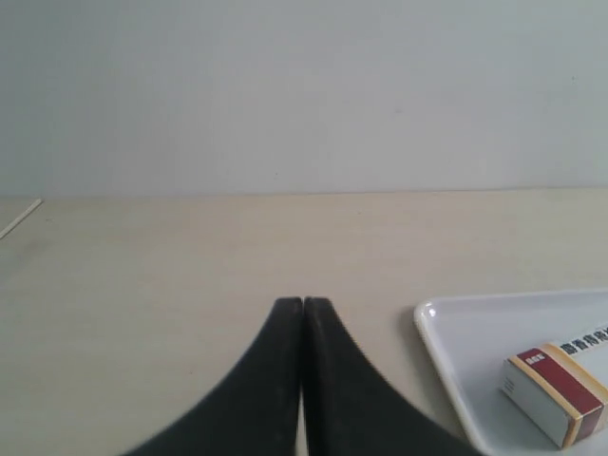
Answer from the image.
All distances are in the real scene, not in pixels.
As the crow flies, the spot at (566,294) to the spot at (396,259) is 178 mm.
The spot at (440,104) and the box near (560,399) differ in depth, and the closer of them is the box near (560,399).
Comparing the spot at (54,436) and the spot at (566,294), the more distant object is the spot at (566,294).
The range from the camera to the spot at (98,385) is 396 mm.
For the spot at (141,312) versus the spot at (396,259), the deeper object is the spot at (396,259).
